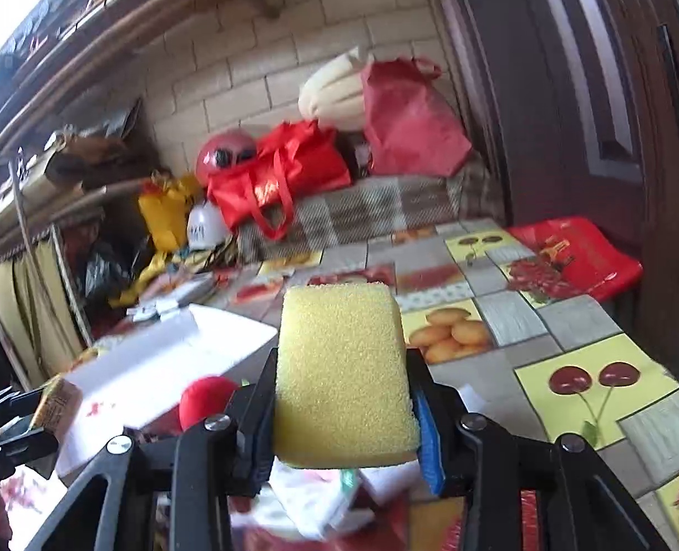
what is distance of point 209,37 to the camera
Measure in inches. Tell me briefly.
The depth of point 209,37 is 42.0 inches.
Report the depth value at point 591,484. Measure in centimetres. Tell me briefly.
Looking through the camera, point 591,484 is about 4.7 centimetres away.
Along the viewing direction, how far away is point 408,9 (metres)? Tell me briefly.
Looking through the camera, point 408,9 is about 0.948 metres away.
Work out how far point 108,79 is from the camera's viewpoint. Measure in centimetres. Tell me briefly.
The depth of point 108,79 is 116.3 centimetres.
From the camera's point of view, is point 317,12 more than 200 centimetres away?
No
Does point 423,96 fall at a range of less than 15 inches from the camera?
No
